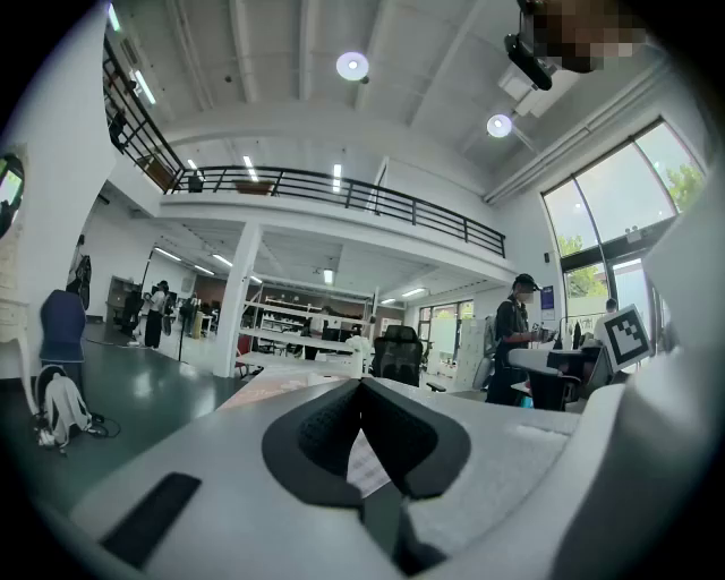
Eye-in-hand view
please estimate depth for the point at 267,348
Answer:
about 313.7 cm
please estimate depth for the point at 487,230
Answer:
about 337.2 cm
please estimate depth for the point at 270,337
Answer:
about 220.3 cm
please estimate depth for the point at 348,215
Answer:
about 248.0 cm
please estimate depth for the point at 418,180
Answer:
about 344.4 cm
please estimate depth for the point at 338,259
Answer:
about 402.4 cm
